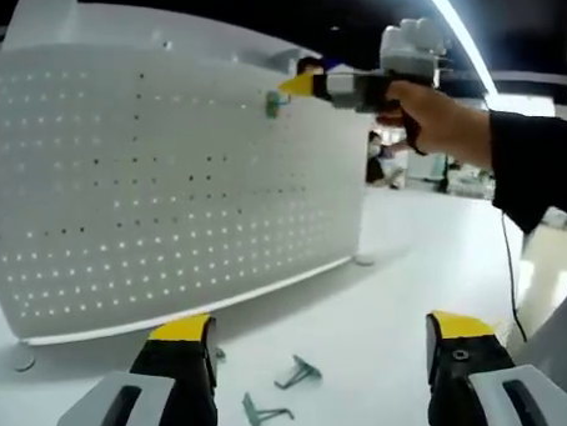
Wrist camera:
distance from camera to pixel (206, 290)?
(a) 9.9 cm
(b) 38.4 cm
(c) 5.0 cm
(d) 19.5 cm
(b) 38.4 cm
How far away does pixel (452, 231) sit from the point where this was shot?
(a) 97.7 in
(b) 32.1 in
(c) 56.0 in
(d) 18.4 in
(b) 32.1 in
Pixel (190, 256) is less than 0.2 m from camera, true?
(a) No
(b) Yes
(a) No
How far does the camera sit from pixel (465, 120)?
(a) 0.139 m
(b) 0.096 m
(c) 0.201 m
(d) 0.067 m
(c) 0.201 m
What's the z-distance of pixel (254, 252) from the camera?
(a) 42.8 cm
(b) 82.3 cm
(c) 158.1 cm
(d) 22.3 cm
(a) 42.8 cm
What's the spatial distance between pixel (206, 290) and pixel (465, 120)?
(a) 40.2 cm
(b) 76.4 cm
(a) 40.2 cm
